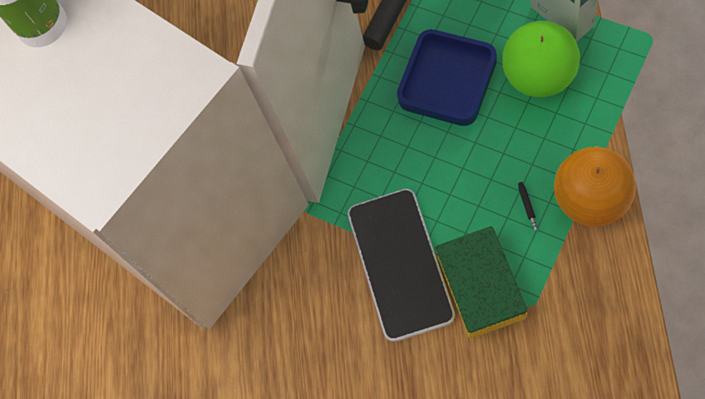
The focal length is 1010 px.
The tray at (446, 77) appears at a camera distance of 1.081 metres.
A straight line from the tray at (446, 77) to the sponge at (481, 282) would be 0.241 metres long.
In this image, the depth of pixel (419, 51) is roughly 1.090 metres.
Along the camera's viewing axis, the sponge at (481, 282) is 0.966 metres out.
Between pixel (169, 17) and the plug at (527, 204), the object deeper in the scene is pixel (169, 17).
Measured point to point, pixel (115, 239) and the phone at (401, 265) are 0.331 metres apart.
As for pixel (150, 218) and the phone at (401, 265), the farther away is the phone at (401, 265).
